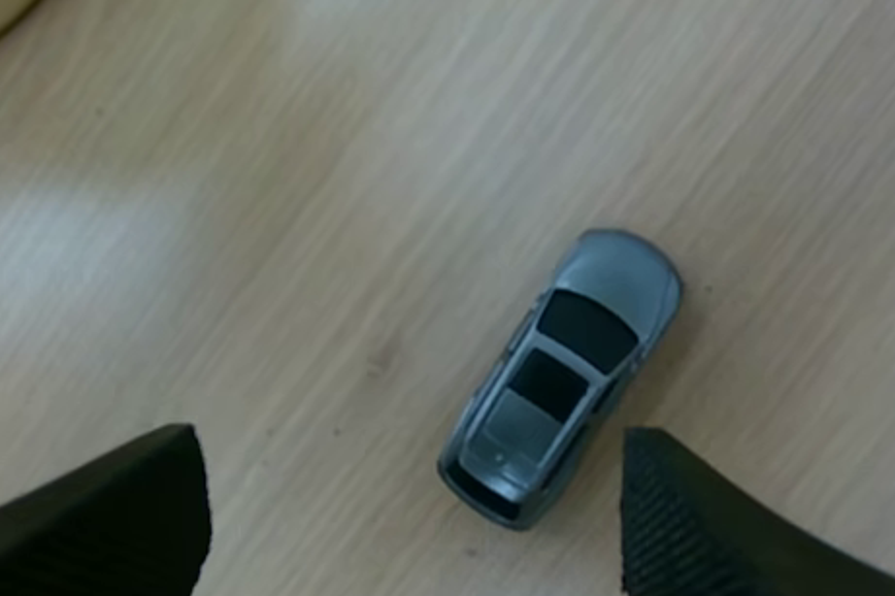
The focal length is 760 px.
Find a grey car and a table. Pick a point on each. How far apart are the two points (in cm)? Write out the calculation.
Grey car: at (562, 375), depth ≈ 15.1 cm
Table: at (882, 72), depth ≈ 16.8 cm
Difference across the image ≈ 9.8 cm
Depth difference = 16.8 − 15.1 = 1.7 cm
Distance = √(difference across the image² + depth difference²) = √(9.8² + 1.7²) = 9.9 cm
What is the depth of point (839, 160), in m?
0.167
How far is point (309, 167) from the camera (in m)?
0.198
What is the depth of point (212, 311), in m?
0.197
